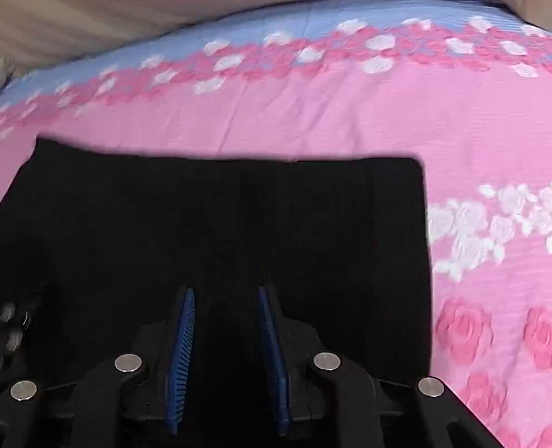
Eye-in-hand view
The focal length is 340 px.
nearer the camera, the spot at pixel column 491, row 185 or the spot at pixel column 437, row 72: spot at pixel column 491, row 185
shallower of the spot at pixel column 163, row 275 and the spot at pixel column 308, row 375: spot at pixel column 308, row 375
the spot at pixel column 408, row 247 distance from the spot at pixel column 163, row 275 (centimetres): 12.0
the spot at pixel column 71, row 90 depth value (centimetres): 47.2
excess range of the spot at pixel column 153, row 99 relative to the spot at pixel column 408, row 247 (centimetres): 22.3
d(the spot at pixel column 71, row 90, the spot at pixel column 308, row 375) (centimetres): 58.2
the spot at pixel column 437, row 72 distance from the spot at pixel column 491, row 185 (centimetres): 15.9
